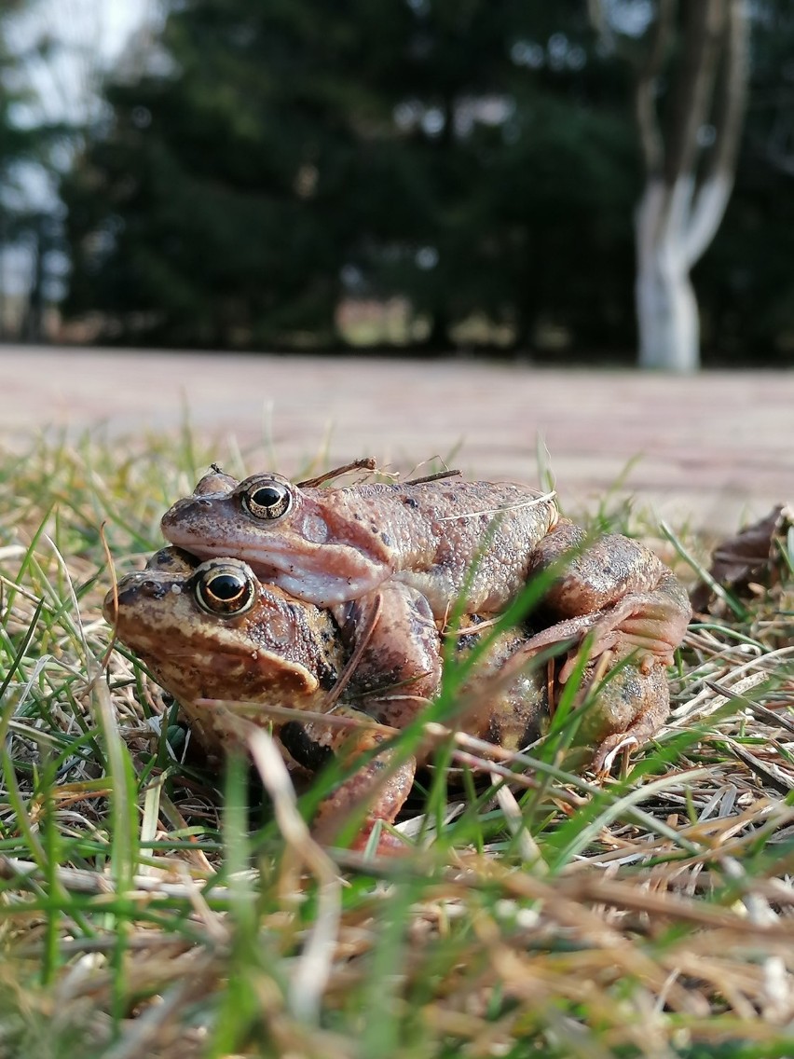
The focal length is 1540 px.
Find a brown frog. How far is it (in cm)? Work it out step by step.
Pixel: (308, 667)
Opposite edges: (109, 621), (643, 739)
Size in the image = sqrt((643 - 109)^2 + (739 - 621)^2) = 547 px
True size ≈ 6.8 cm
Depth = focal length * true size / size in the image = 1540 * 6.8 / 547 = 19.1 cm
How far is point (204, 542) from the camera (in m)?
0.195
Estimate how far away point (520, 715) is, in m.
0.201
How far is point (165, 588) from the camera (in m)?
0.188
